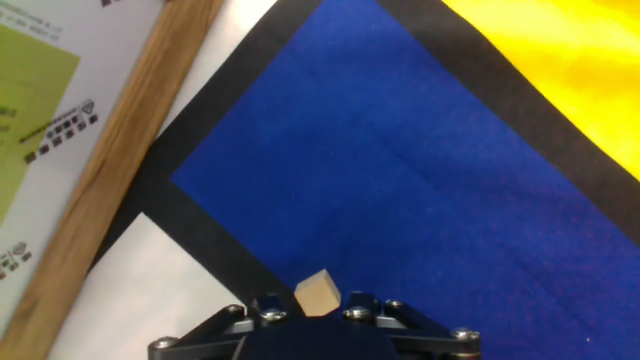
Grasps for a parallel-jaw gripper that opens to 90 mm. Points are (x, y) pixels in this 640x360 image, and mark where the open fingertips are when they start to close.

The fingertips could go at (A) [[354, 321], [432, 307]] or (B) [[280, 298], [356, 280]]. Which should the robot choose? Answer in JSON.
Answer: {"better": "B", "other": "misses"}

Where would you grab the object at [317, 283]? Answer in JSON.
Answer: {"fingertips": [[279, 284], [357, 295]]}

